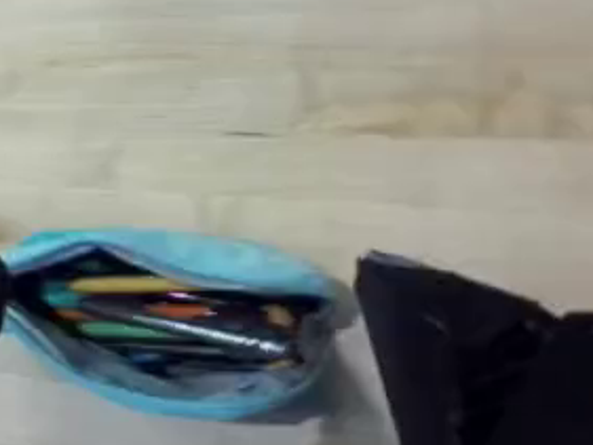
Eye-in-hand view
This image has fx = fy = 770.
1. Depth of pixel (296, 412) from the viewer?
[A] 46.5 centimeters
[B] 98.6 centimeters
A
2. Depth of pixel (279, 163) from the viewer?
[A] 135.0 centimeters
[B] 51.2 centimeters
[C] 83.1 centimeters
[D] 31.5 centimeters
B
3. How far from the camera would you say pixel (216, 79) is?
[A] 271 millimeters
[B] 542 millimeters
B
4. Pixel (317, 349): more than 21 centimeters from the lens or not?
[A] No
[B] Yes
B
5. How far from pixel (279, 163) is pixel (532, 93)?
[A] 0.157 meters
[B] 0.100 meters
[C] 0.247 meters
A
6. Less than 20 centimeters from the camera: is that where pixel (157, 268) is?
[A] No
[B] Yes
A
